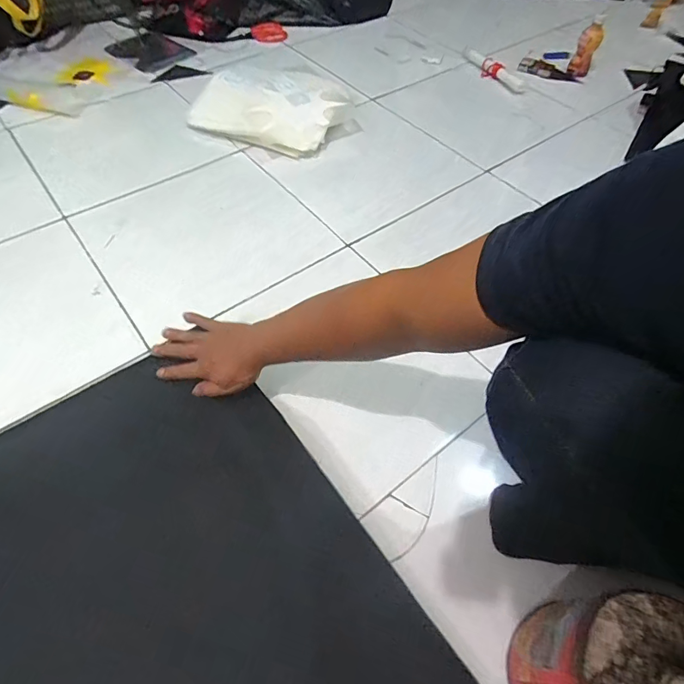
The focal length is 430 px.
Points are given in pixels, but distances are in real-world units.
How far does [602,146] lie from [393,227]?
65.8cm

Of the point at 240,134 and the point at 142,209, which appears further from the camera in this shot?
the point at 240,134

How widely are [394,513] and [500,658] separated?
184mm

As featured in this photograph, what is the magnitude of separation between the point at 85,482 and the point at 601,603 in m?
0.533

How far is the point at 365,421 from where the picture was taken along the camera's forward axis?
613 millimetres

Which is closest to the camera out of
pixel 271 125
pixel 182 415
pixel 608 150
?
pixel 182 415

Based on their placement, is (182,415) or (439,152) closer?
(182,415)

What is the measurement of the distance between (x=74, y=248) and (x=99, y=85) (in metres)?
0.589

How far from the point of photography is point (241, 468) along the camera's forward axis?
1.747ft

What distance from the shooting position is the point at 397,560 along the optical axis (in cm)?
50.7

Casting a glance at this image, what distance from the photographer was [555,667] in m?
0.360

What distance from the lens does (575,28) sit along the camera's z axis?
150.6 centimetres

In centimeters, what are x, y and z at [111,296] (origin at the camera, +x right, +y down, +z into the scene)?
(-39.1, -7.6, 73.5)

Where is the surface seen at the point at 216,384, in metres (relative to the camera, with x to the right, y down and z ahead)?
(-0.164, 0.057, 0.563)

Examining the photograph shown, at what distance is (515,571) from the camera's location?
488 mm

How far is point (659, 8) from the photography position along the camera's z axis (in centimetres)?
154.5

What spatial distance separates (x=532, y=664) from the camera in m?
0.395

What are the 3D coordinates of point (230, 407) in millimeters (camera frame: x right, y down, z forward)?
(-151, 90, 582)

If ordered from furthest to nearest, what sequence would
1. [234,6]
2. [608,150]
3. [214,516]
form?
1. [234,6]
2. [608,150]
3. [214,516]

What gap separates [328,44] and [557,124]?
72.9 cm

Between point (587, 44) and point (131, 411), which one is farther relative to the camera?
point (587, 44)

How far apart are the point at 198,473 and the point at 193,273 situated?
0.396m

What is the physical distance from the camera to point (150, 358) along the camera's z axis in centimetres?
61.2
